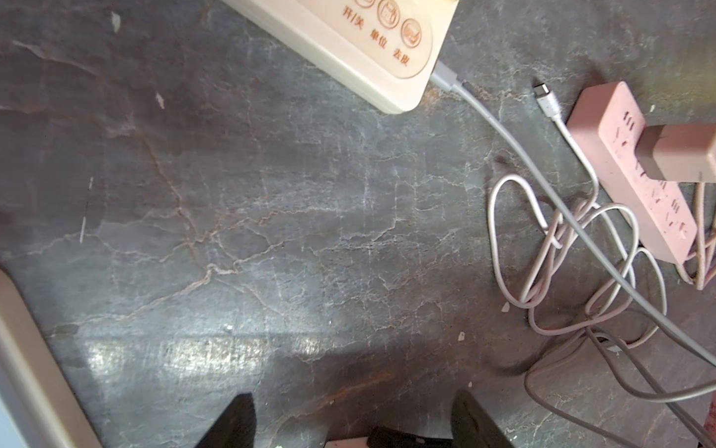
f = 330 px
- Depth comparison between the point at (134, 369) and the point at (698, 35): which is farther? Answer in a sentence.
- Between the point at (134, 369) and the point at (698, 35), the more distant from the lens is the point at (698, 35).
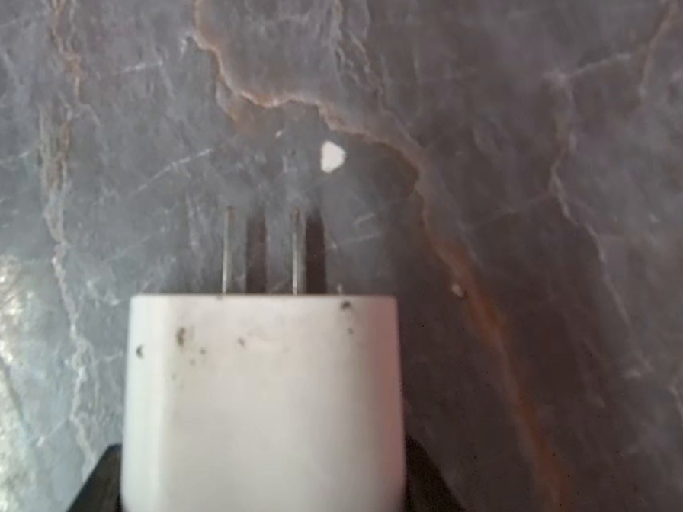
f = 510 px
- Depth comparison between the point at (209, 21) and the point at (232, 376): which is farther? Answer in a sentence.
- Between the point at (209, 21) and the point at (232, 376), the more distant from the lens is the point at (209, 21).
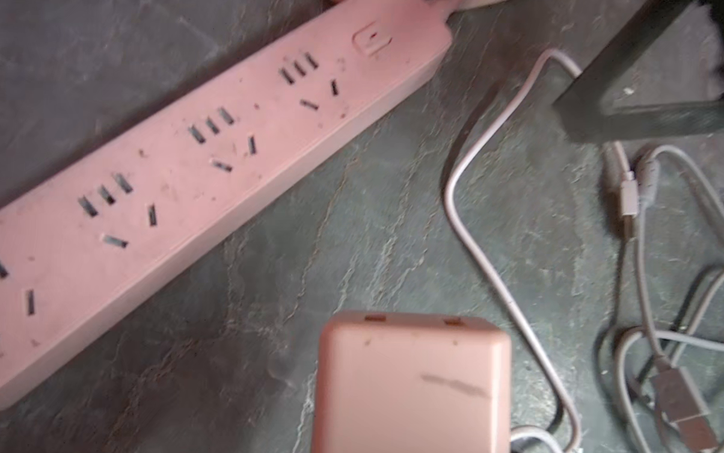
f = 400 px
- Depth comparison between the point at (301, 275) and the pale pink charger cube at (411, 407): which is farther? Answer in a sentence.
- Between the point at (301, 275) and the pale pink charger cube at (411, 407), the more distant from the lens is the point at (301, 275).
